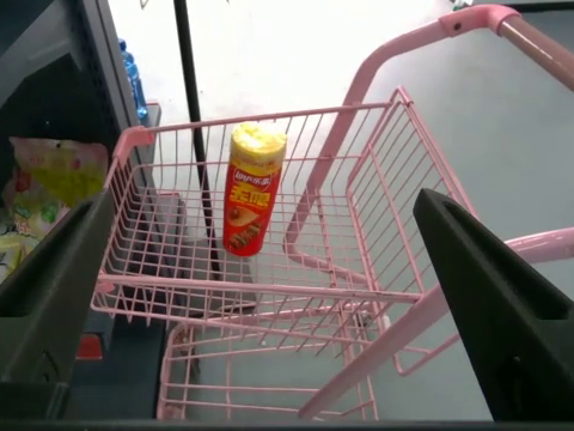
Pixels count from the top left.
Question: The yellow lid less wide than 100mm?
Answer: yes

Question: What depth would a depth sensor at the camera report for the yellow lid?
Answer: about 463mm

